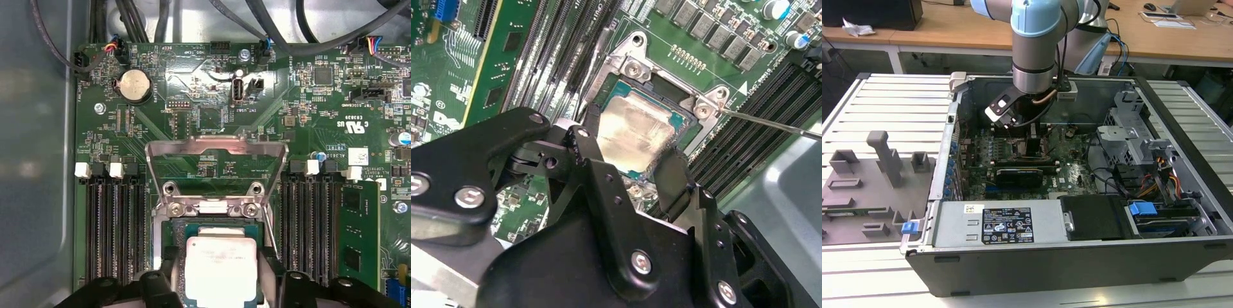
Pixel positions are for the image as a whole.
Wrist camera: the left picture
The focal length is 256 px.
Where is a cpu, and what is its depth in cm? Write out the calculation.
Pixel: (221, 266)
Endpoints: (184, 267), (257, 267)
Size in the image = 257 − 184 = 73 px
Physical size ≈ 4.4 cm
Distance = focal length × physical size / size in the image = 256 × 4.4 / 73 = 15.4 cm
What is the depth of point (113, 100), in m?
0.166
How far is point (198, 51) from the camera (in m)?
0.167
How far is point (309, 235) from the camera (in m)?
0.160
